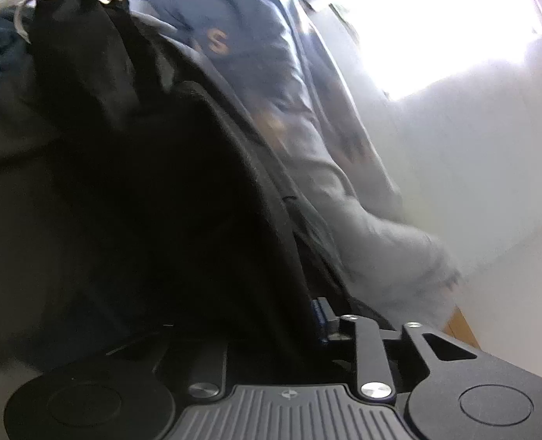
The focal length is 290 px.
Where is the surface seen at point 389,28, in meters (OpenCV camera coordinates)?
(0.509, -0.879, 1.026)

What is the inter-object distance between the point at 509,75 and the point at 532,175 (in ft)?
1.90

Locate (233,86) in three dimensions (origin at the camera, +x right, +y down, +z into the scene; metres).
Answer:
(-0.079, -0.271, 0.543)

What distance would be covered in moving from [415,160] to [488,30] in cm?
85.1

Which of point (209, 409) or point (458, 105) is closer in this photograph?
point (209, 409)

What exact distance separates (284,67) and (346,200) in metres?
0.34

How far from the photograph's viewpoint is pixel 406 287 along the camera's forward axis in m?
0.87

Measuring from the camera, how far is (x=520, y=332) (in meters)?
0.94

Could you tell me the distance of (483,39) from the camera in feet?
3.07

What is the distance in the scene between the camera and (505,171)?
3.781ft

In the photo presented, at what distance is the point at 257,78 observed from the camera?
55.5 centimetres

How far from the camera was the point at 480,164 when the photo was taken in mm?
1170

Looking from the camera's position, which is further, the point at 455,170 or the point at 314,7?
the point at 455,170

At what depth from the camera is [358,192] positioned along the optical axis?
0.86 metres

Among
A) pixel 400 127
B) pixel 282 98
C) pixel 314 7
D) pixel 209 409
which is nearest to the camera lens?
pixel 209 409

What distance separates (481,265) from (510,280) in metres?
0.22

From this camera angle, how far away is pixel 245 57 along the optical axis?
0.54 meters

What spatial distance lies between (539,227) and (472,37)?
4.013ft

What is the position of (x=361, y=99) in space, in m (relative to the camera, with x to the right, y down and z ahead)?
(0.377, -0.526, 1.132)

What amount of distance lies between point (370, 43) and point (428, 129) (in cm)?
47.8

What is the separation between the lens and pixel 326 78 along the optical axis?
74.6cm

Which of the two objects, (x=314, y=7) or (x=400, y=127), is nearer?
(x=314, y=7)

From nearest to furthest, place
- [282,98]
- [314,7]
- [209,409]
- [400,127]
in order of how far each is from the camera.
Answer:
1. [209,409]
2. [282,98]
3. [314,7]
4. [400,127]
